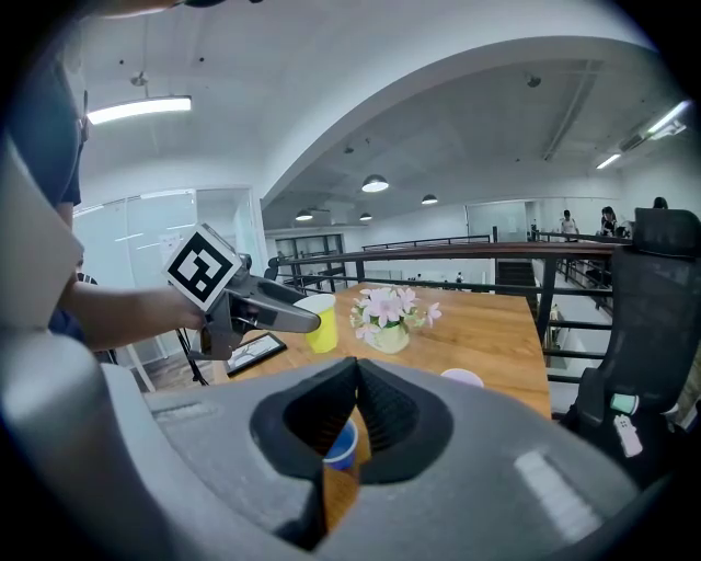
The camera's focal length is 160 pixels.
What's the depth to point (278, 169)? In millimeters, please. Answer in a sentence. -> Relative to the camera, point (278, 169) sits at a depth of 2008 millimeters.
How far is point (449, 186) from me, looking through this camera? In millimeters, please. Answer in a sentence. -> From the lens, point (449, 186) is about 4605 millimeters away.
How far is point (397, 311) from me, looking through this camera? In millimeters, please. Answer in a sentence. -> The depth of point (397, 311) is 370 millimeters.
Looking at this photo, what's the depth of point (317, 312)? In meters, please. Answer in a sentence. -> The camera sees point (317, 312) at a depth of 0.215 meters.
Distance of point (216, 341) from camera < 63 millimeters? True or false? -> false
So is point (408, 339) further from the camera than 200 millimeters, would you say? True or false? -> true
